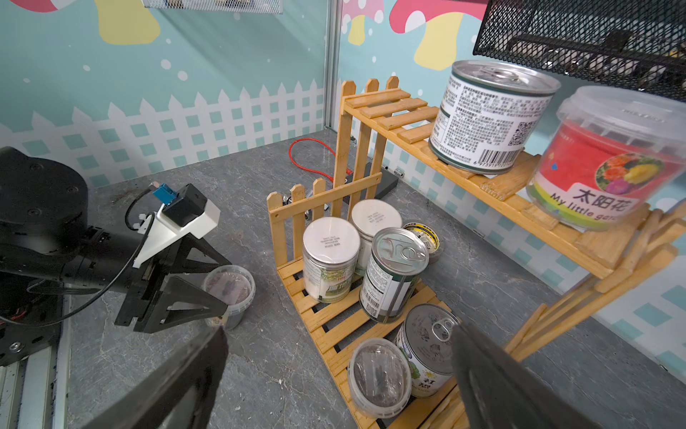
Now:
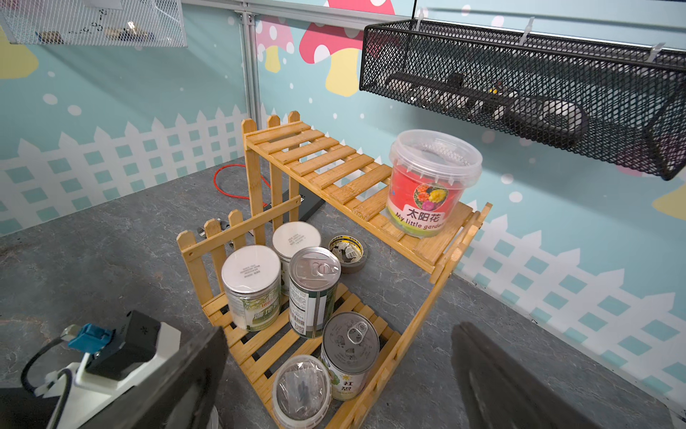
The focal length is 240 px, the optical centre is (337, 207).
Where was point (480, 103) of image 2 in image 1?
[662, 69]
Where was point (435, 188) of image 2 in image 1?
[642, 162]
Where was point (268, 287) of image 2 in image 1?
[347, 262]
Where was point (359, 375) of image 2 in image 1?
[444, 376]
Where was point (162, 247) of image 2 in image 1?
[242, 208]
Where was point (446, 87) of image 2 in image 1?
[599, 49]
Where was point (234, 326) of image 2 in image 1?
[306, 294]
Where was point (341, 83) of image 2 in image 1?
[434, 54]
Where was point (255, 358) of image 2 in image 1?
[325, 330]
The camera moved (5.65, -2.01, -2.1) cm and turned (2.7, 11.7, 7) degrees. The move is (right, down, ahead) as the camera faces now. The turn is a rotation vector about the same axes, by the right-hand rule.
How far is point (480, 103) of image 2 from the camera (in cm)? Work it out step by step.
In image 1: (662, 69)
Lens distortion: small, but non-square pixels can throw off triangulation
Depth by eye ≈ 33.6 cm
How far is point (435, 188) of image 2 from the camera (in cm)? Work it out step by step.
In image 1: (642, 162)
Lens distortion: small
With the camera's turn undone = (642, 162) rotated by (-2.7, -11.7, -7) degrees = (532, 154)
Parallax in x = 532 - 435 = 97 px
Pixels from centre = 532 - 337 = 195 px
Depth = (focal length * move right - pixels from centre * move ahead) / parallax = (240 * 5.65 - 195 * (-2.1)) / 97 = (1356 - (-409.5)) / 97 = 1765.5 / 97 = 18.2 cm
